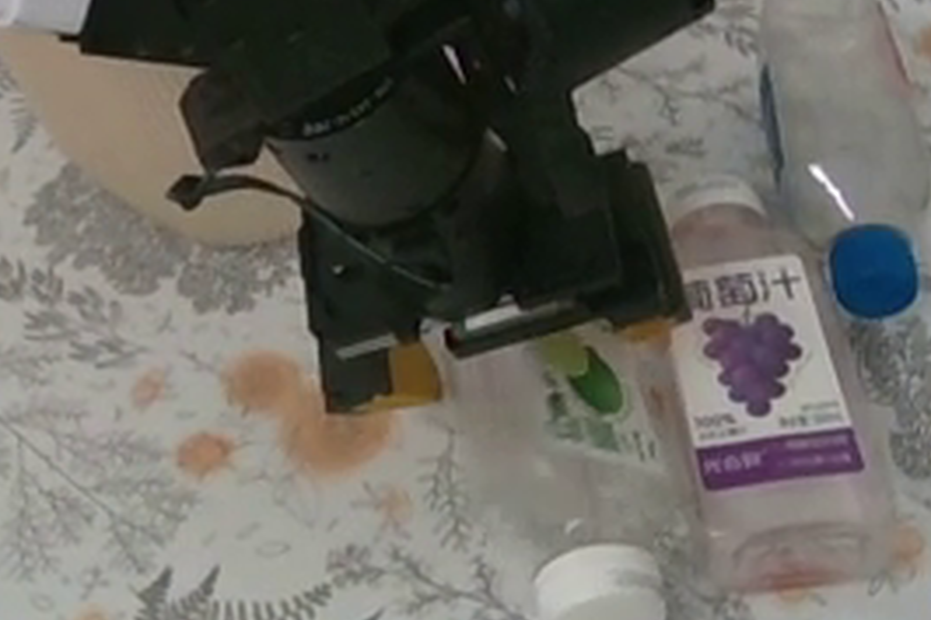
### Looking from the bottom of the picture upward, is the purple label at pixel column 827, row 450 seen later than the blue cap at pixel column 873, row 257?
no

### Where would you grab the blue cap at pixel column 873, row 257, its right or left side, to pull it in toward the middle of the image?
left

### Discarding the one that sits lower in the picture, which of the blue cap at pixel column 873, row 257 or the purple label at pixel column 827, row 450 is kept?
the blue cap

### If I add a logo on one half, which half makes it overlap the purple label at pixel column 827, row 450, left or right?
right

